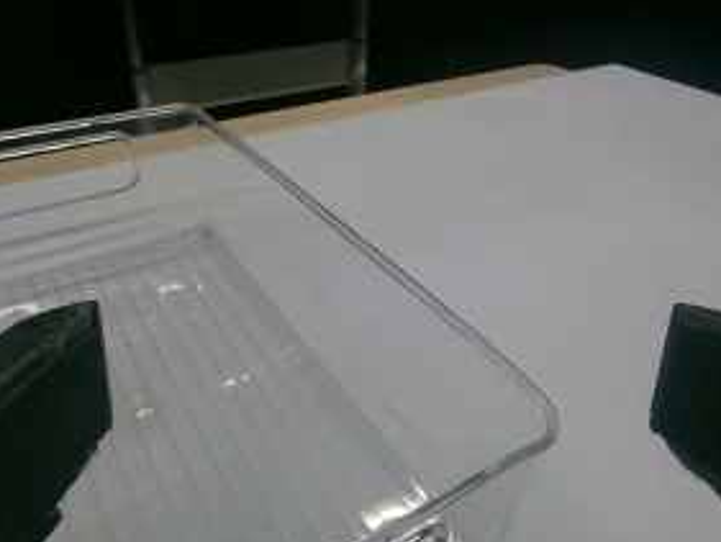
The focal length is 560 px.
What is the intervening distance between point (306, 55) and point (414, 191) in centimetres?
169.2

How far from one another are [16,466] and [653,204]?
0.43m

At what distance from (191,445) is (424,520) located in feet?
0.42

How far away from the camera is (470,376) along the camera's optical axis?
0.17 m

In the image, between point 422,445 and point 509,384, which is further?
point 422,445

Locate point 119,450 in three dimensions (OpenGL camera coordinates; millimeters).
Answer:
(-94, -70, -211)

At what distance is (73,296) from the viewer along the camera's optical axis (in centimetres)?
28.5

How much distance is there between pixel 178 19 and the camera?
175.5 cm

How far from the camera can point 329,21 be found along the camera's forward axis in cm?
190.1

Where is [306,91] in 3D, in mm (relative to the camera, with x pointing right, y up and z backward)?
(-195, 641, -2001)

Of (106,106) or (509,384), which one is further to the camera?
(106,106)

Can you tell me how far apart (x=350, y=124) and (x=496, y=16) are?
120.5 centimetres

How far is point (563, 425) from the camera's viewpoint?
0.780ft

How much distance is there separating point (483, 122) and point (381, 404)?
353mm

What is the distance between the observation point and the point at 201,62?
1.75 m

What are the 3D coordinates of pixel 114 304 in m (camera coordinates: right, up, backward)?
(-0.127, -0.017, -0.281)

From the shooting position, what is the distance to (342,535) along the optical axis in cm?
19.0

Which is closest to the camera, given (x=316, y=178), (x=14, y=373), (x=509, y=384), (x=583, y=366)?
(x=14, y=373)

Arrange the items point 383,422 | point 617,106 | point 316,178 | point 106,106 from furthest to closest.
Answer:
point 106,106
point 617,106
point 316,178
point 383,422

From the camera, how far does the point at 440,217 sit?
377 millimetres

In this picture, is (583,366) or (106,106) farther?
(106,106)

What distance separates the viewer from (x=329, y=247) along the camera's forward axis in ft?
0.71

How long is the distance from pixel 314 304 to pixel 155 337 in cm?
7.8
